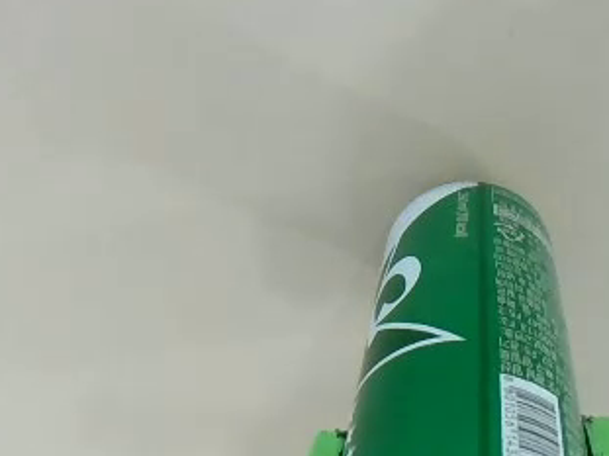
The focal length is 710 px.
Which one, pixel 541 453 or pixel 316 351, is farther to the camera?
pixel 316 351

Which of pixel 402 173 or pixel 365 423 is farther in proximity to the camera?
pixel 402 173

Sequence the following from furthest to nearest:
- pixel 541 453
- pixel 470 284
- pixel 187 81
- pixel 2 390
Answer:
1. pixel 2 390
2. pixel 187 81
3. pixel 470 284
4. pixel 541 453

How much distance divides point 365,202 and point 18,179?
128mm

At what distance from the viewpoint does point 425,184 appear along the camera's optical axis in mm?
225

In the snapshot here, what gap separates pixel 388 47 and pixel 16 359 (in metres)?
0.20

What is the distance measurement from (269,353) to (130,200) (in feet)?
0.25

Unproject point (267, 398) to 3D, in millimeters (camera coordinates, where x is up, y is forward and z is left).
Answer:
(-66, 274, 15)

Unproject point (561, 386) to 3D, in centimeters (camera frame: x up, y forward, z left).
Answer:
(-2.8, 11.9, -4.5)

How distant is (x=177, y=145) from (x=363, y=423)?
0.14 metres

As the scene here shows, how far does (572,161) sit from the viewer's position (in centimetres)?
21.3

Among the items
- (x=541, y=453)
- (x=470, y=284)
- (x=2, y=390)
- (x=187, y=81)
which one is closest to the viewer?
(x=541, y=453)

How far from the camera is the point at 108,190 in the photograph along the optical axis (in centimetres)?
24.6

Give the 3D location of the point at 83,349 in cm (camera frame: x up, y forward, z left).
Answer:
(-4.9, 28.0, 9.1)

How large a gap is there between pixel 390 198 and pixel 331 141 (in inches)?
1.05

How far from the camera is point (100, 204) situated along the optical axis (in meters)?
0.25

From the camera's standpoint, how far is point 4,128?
0.796ft

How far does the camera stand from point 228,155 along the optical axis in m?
0.23

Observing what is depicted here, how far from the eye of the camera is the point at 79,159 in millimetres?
243

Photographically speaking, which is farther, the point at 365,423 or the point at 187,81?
the point at 187,81

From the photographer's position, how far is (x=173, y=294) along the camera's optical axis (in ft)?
0.85

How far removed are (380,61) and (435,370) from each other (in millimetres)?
120

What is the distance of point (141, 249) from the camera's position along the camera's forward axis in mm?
254
